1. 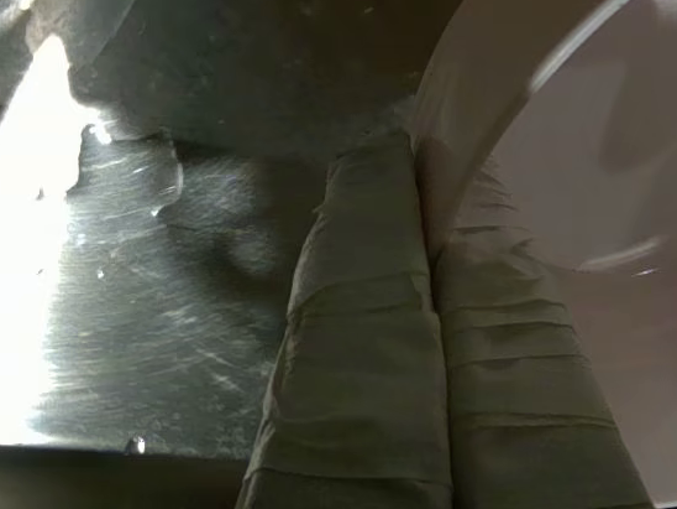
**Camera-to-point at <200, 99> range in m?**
0.242

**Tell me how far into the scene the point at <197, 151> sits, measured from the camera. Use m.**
0.242

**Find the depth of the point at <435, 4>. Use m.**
0.245

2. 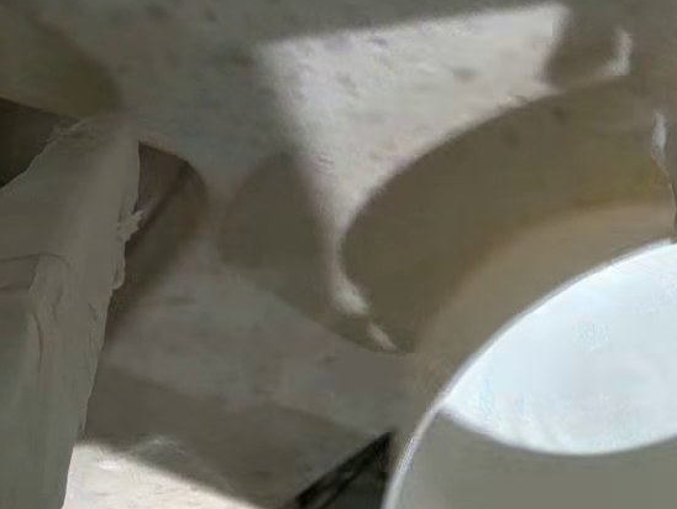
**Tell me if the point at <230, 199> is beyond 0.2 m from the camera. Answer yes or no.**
No

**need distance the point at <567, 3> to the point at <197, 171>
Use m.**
0.073

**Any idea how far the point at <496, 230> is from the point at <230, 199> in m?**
0.059

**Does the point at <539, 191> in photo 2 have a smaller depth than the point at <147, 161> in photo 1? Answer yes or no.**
Yes

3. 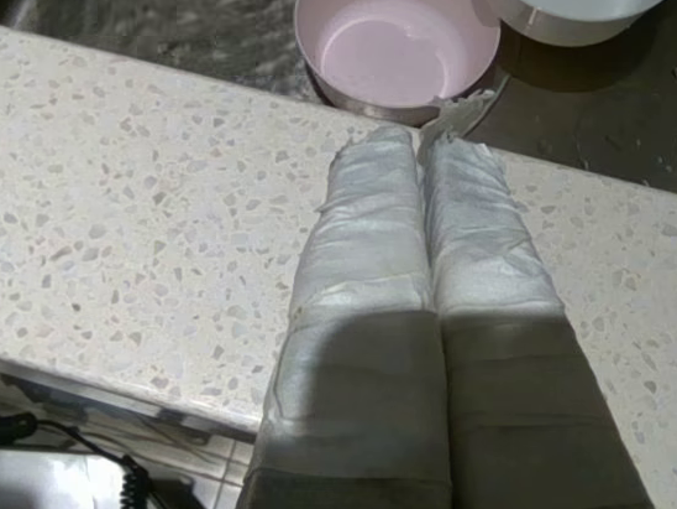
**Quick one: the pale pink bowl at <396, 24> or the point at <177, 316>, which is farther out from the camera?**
pale pink bowl at <396, 24>

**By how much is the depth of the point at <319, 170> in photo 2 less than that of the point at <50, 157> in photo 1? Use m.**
0.080

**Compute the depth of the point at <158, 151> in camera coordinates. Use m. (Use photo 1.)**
0.238

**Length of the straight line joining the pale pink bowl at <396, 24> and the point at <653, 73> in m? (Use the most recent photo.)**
0.173

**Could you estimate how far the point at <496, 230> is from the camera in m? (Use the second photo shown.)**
0.174

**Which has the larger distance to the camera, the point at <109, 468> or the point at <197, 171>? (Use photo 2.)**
point at <109, 468>

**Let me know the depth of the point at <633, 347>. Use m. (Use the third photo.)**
0.222

